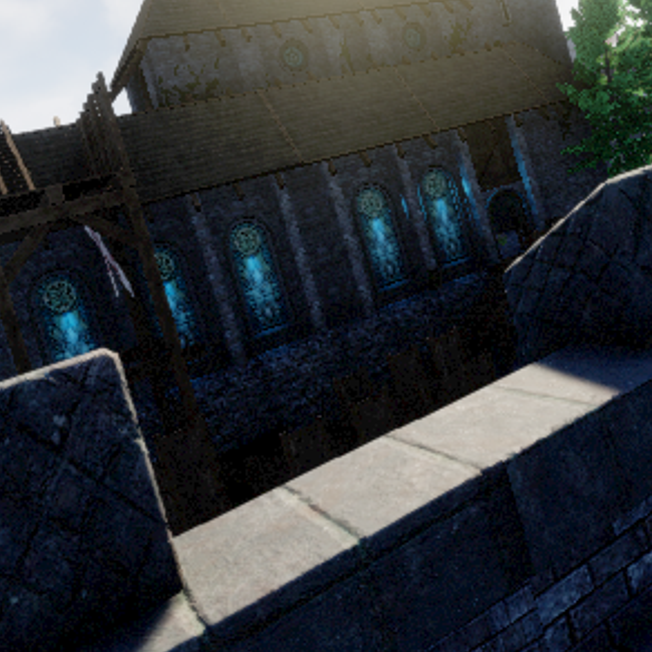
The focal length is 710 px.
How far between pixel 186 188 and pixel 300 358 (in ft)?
22.4

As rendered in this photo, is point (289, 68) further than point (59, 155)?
Yes

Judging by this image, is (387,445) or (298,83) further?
(298,83)

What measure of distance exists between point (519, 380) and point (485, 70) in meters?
28.4

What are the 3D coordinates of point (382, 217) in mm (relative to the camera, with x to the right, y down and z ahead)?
(2212, -4246, 26850)

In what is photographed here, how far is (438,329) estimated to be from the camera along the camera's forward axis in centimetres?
2714

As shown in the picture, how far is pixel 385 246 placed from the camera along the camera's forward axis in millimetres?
26941

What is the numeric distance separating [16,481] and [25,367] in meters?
13.9

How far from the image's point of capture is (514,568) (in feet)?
10.7

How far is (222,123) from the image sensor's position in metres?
25.1

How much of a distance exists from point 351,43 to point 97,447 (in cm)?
2919

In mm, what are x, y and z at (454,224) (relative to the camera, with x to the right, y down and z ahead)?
(5212, -4200, 28146)

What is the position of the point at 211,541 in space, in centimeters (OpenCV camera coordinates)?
(-48, 91, 344)

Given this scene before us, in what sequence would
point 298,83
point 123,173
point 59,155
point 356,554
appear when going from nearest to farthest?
point 356,554 < point 123,173 < point 59,155 < point 298,83

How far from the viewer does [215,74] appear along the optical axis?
2701 centimetres

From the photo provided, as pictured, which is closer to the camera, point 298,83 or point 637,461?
point 637,461

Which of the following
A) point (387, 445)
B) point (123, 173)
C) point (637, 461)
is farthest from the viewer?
point (123, 173)

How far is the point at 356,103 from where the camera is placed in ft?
88.1

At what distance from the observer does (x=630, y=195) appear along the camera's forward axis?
3.85m

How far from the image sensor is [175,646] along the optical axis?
8.91 feet

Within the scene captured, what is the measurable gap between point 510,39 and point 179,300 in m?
20.7

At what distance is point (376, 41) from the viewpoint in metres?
29.4

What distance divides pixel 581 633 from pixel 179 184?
21.8m
